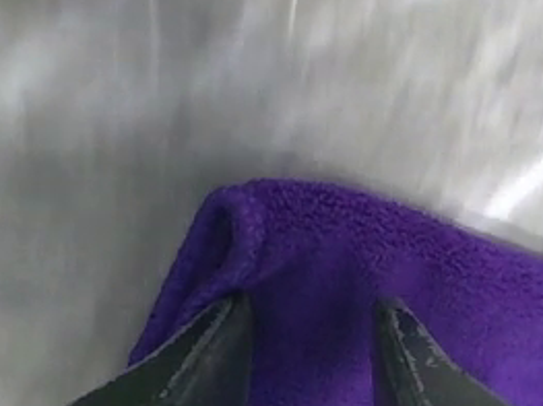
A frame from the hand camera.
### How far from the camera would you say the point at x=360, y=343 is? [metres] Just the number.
0.167

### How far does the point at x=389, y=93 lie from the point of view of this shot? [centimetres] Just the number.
14.8

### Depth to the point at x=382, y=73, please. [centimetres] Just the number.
14.5

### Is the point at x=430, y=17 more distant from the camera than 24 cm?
Nope

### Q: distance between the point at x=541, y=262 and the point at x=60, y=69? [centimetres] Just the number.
11.2

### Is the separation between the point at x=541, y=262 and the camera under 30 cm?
Yep

